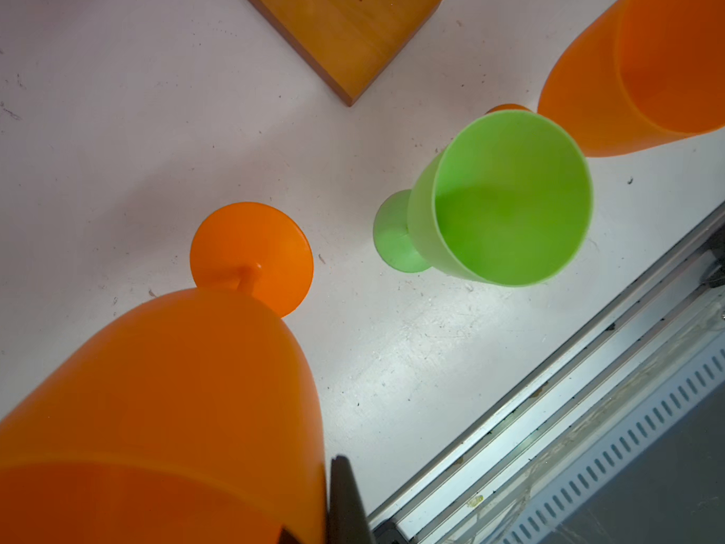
Input: From where the camera stands, is pixel (125, 149) or pixel (721, 355) closer?
Output: pixel (125, 149)
Input: From where the camera stands, is pixel (52, 188) or pixel (595, 42) closer?
Output: pixel (595, 42)
Input: From where the camera stands, is pixel (70, 101) or pixel (575, 178) closer?
Output: pixel (575, 178)
Input: I'd like the distance from the camera to pixel (367, 168). Roughly is fine. Write numbers in words.
Output: thirty-five centimetres
Input: Could you work out the distance between pixel (125, 149) and pixel (721, 355)? Roughly is fine. Write numbers in words.
Output: sixty-two centimetres
